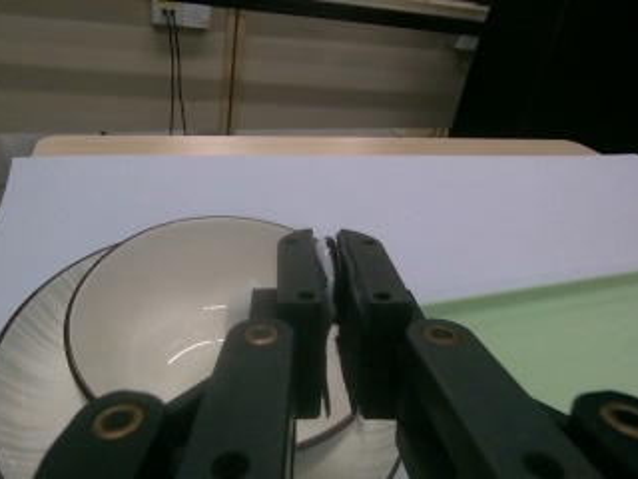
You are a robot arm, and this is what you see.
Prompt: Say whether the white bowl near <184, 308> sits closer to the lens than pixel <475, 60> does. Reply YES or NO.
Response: YES

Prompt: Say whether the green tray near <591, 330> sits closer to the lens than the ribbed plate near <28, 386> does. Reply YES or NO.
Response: NO

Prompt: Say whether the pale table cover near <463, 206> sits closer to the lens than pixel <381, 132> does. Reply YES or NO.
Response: YES

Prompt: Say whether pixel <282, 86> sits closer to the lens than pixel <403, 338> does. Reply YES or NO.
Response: NO

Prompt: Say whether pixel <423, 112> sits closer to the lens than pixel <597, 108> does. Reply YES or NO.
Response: NO

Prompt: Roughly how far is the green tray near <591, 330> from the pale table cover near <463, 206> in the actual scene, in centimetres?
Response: 15.9 centimeters

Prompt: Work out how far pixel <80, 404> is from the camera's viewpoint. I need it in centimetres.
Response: 18.2 centimeters

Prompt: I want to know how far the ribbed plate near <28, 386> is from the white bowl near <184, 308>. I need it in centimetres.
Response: 7.0 centimeters

